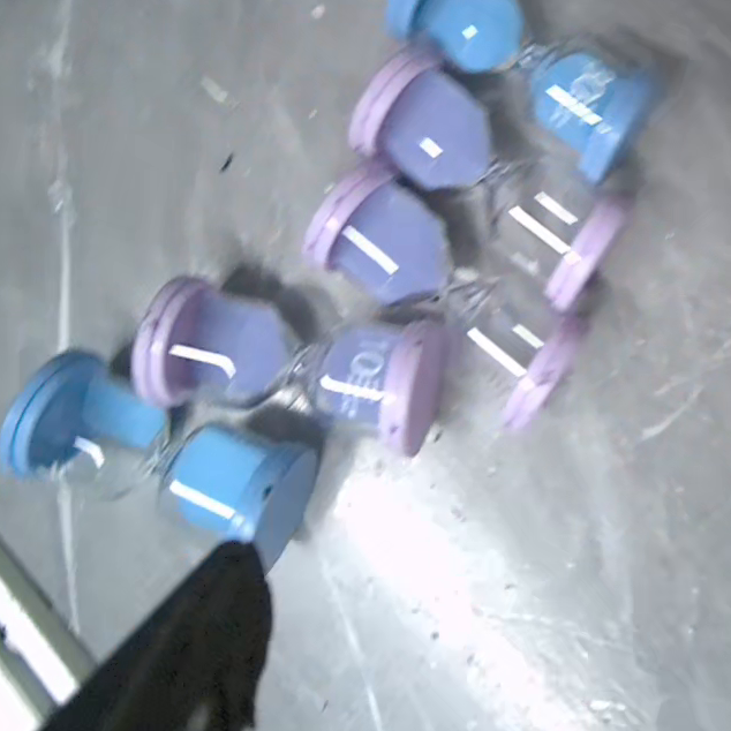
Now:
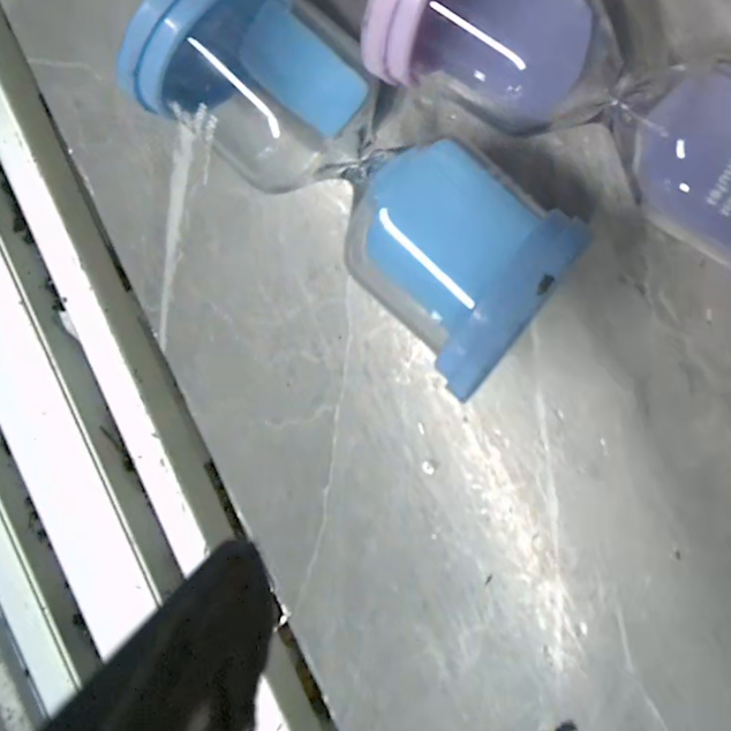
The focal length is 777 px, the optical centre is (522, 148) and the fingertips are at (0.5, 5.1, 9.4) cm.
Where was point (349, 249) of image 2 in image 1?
[164, 513]
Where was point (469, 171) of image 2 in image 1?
[221, 438]
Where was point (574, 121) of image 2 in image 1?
[280, 387]
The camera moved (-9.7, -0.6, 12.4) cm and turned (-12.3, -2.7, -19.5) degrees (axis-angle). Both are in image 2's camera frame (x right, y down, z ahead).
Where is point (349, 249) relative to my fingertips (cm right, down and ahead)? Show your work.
Same point in image 1: (164, 513)
Lens distortion: small
Corrected for the turn = (164, 513) rotated by (12.3, 2.7, 19.5) degrees = (159, 203)
Shift in x = 159 - 349 = -190 px
Pixels from centre = 159 - 522 = -363 px
Depth = (focal length × move right - pixels from centre × move ahead) / shift = (777 × (-9.7) - (-363) × 12.4) / (-190) = (-7536.9 - (-4501.2)) / (-190) = -3035.7 / (-190) = 16.0 cm
Right of the camera = (x - centre x) × depth / focal length = (349 - 522) × 16.0 / 777 = -3.6 cm
Down from the camera = (y - centre y) × depth / focal length = (249 - 148) × 16.0 / 777 = 2.1 cm
Offset = (right, down, depth) - fingertips = (-3.6, 2.1, 16.0) - (0.5, 5.1, 9.4) = (-4.1, -3.0, 6.6) cm
If I closed now, would that point be between the fingertips? no
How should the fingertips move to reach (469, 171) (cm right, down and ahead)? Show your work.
Same point in image 1: (221, 438)
Lens distortion: small
Corrected for the turn = (221, 438) rotated by (12.3, 2.7, 19.5) degrees = (226, 157)
Shift in x = 226 - 469 = -243 px
Pixels from centre = 226 - 522 = -296 px
Depth = (focal length × move right - pixels from centre × move ahead) / shift = (777 × (-9.7) - (-296) × 12.4) / (-243) = (-7536.9 - (-3670.4)) / (-243) = -3866.5 / (-243) = 15.9 cm
Right of the camera = (x - centre x) × depth / focal length = (469 - 522) × 15.9 / 777 = -1.1 cm
Down from the camera = (y - centre y) × depth / focal length = (171 - 148) × 15.9 / 777 = 0.5 cm
Offset = (right, down, depth) - fingertips = (-1.1, 0.5, 15.9) - (0.5, 5.1, 9.4) = (-1.6, -4.6, 6.5) cm
If I closed now, would that point be between the fingertips? no
